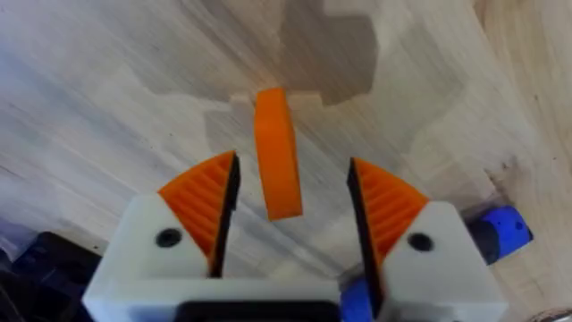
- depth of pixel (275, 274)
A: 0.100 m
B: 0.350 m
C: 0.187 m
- B: 0.350 m
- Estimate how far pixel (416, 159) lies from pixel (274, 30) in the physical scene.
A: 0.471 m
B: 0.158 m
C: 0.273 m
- B: 0.158 m
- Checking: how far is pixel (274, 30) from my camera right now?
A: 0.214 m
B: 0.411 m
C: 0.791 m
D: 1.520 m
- A: 0.214 m
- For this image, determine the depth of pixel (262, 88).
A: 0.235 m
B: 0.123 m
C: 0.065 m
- A: 0.235 m
